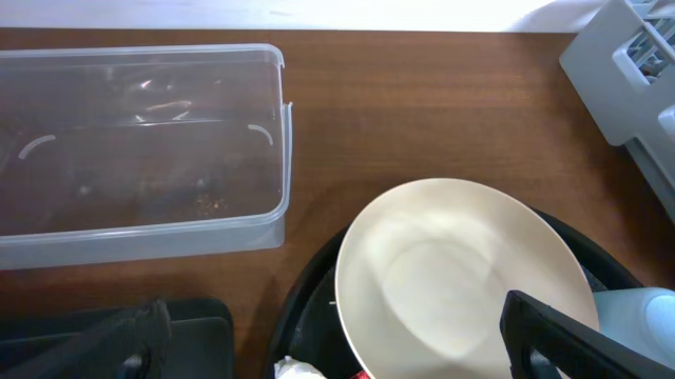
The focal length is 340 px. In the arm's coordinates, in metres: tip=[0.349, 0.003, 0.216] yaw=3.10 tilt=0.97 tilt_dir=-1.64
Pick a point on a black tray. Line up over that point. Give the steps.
Black tray: at (308, 337)
Going straight down, the gripper lands at: (326, 360)
Offset right in the image: about -0.016 m
Offset up in the image: about 0.018 m
Image right, in the arm's axes = (cos(yaw), sin(yaw)) = (cos(3.10), sin(3.10)) = (-0.999, 0.042)
Image up, in the arm's axes = (-sin(yaw), cos(yaw)) = (-0.042, -0.999)
Move = offset right * image right + offset up * image up = -0.016 * (-0.999, 0.042) + 0.018 * (-0.042, -0.999) = (0.015, -0.019) m
Target = tip + move = (0.349, 0.003) + (0.015, -0.019) = (0.364, -0.016) m
Length of the move = sqrt(0.015^2 + (-0.019)^2) = 0.024 m
Lined up already (within 0.02 m)? 0.024 >= 0.02, so no
